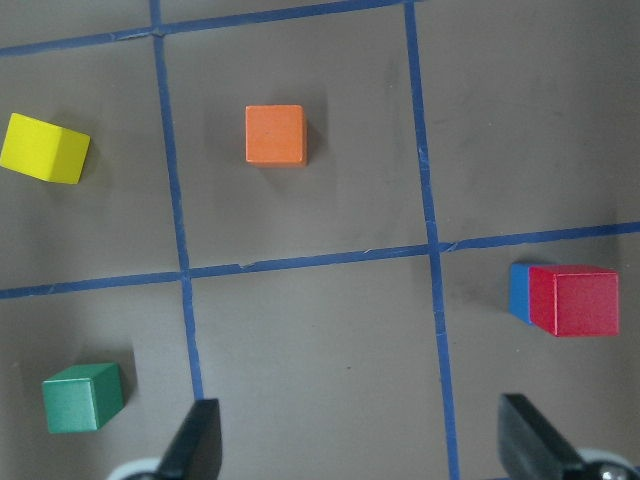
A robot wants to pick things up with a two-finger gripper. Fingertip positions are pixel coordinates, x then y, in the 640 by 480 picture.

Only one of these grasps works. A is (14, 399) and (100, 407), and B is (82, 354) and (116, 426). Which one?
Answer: B

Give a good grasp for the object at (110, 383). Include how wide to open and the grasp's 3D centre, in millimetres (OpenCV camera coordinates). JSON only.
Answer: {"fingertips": [[67, 357], [104, 428]], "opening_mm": 78, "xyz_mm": [-229, 149, 450]}

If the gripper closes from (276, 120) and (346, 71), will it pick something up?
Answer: No

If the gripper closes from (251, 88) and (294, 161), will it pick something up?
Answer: No

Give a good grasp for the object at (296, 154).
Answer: [[241, 139], [316, 139]]

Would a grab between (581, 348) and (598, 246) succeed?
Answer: Yes

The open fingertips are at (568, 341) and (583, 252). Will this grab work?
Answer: Yes

